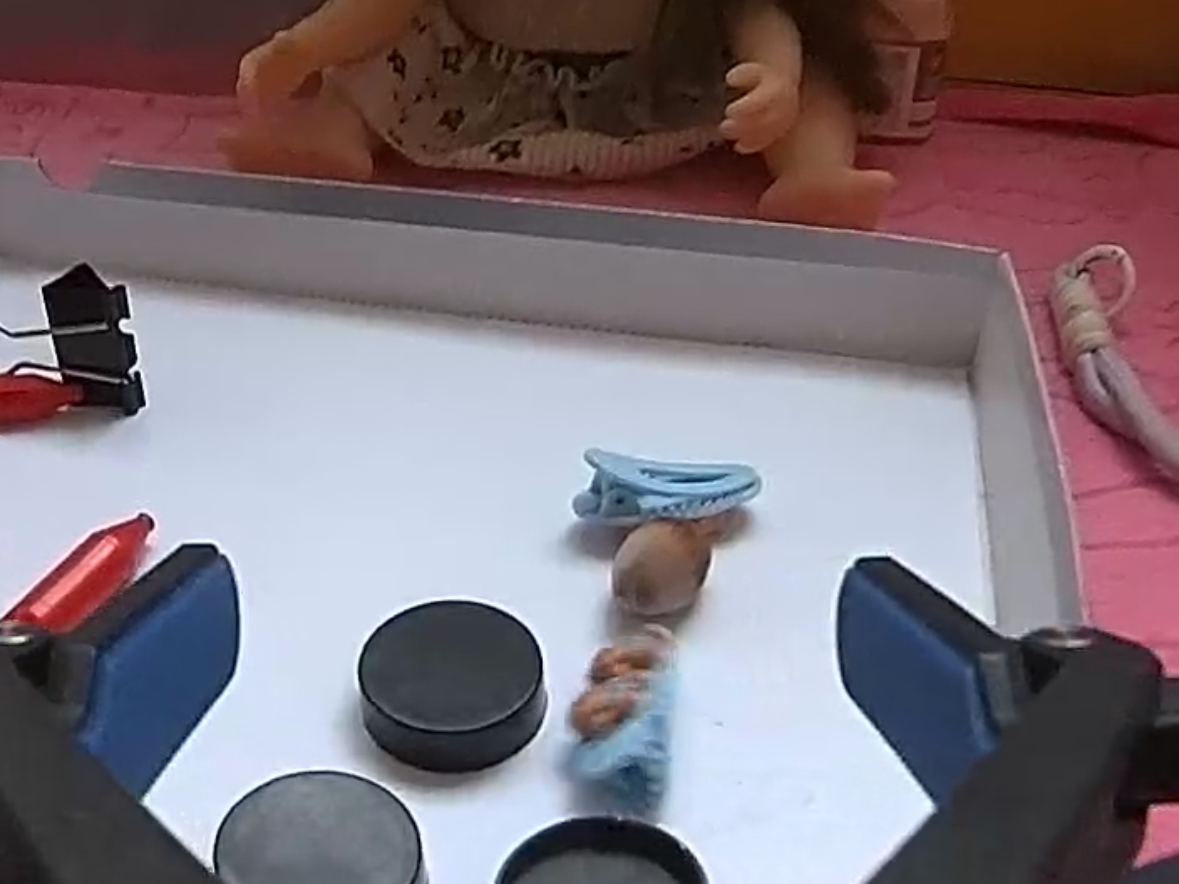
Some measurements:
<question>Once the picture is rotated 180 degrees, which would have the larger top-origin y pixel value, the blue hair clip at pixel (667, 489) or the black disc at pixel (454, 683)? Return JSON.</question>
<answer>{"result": "the blue hair clip"}</answer>
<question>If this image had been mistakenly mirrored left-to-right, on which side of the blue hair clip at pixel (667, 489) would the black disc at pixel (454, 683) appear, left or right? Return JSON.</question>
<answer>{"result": "right"}</answer>
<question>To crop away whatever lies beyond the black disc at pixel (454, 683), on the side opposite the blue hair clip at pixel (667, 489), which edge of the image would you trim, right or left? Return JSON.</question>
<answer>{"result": "left"}</answer>
